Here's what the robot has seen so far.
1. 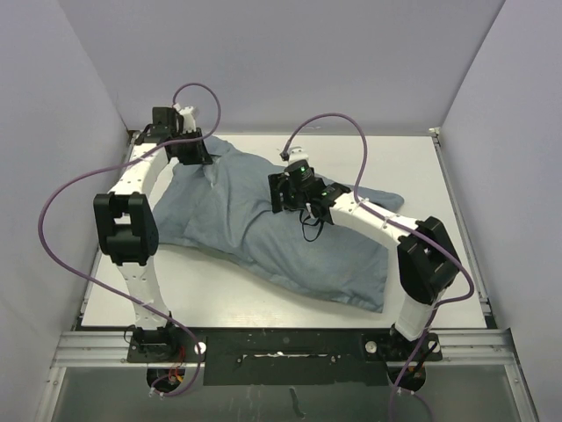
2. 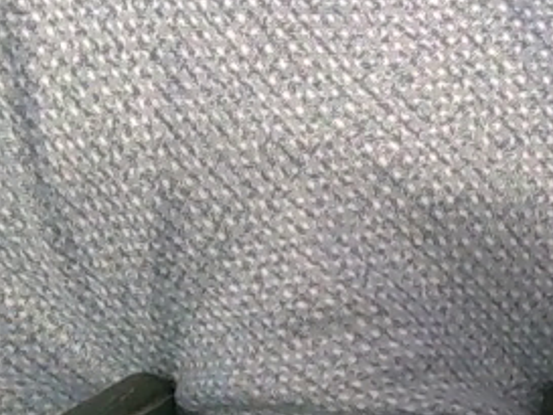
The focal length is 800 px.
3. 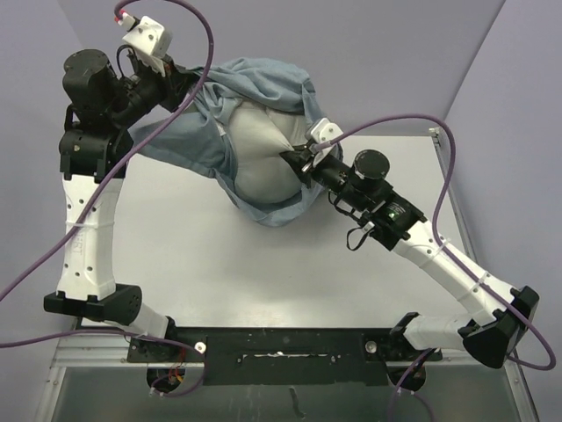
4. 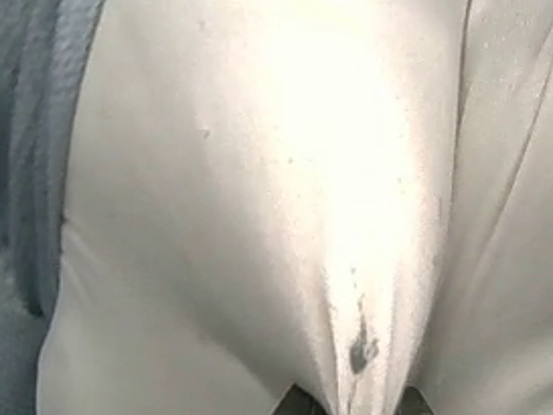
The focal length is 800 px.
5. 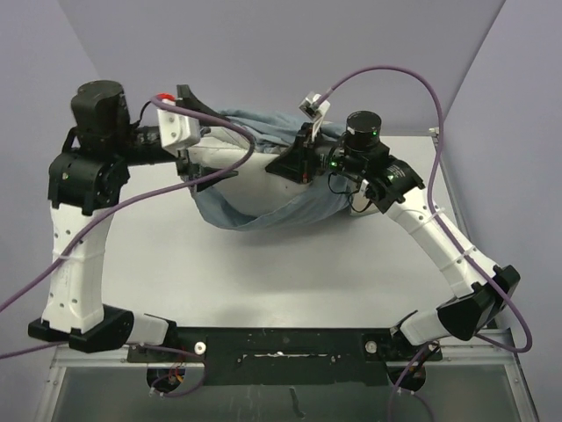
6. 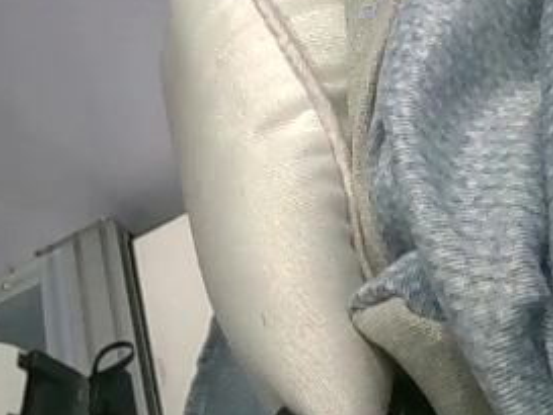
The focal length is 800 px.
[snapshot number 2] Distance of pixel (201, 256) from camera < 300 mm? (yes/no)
Yes.
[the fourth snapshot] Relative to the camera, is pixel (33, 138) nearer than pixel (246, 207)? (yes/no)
No.
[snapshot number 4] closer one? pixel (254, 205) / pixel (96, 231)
Looks like pixel (254, 205).
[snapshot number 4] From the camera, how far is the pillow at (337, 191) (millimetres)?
Around 126 mm.
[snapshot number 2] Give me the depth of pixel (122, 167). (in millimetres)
Looks like 132 mm.
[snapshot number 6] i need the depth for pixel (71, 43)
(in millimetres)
Pixel (71, 43) sits about 688 mm away.
